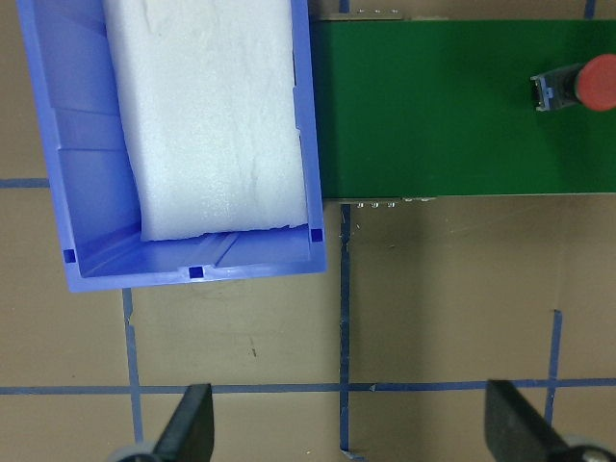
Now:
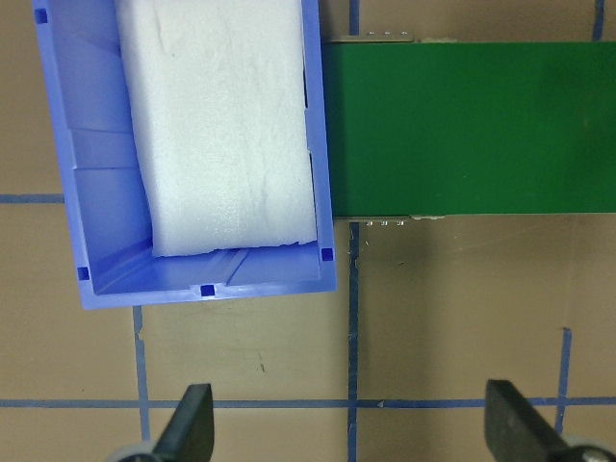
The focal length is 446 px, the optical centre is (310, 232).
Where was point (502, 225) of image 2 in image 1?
[494, 208]
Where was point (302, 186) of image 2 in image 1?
[292, 168]
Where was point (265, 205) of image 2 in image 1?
[255, 188]
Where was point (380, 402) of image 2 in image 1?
[372, 386]
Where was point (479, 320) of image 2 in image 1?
[471, 302]
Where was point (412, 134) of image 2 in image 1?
[403, 114]
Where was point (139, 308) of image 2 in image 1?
[128, 291]
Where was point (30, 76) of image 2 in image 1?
[13, 57]
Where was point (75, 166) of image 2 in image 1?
[59, 146]
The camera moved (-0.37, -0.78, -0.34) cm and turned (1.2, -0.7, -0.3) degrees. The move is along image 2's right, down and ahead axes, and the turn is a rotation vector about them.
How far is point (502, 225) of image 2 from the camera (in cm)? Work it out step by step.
Match in image 1: (494, 208)
Lens distortion: small
With the camera's turn undone = (494, 208) rotated by (-1.2, 0.7, 0.3) degrees = (500, 218)
Shift in y = 218 - 225 = -7 px, too small to triangulate
Depth ≈ 47.4 cm
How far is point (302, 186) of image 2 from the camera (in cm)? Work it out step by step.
Match in image 1: (292, 168)
Lens distortion: small
With the camera's turn undone = (292, 168) rotated by (-1.2, 0.7, 0.3) degrees = (298, 177)
Shift in y = 177 - 186 = -9 px, too small to triangulate
Depth ≈ 43.2 cm
